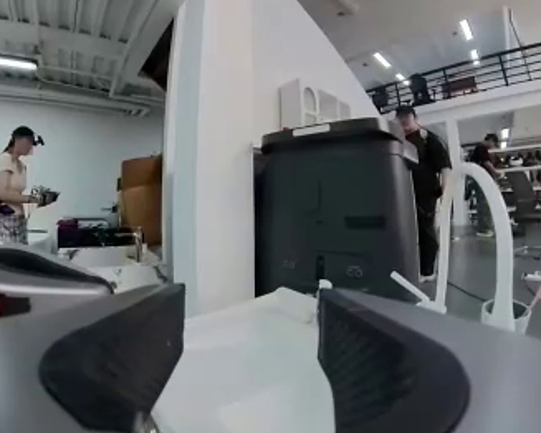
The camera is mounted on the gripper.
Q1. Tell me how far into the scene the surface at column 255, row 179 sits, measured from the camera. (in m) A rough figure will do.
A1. Its depth is about 1.0 metres.

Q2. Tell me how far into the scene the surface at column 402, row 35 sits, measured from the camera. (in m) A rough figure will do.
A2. Its depth is about 4.3 metres.

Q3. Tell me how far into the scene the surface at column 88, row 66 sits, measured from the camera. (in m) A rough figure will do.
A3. Its depth is about 2.5 metres.

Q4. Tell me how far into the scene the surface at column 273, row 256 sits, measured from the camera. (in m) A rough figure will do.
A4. Its depth is about 1.0 metres.

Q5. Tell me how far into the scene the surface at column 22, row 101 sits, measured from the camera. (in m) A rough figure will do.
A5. Its depth is about 2.3 metres.

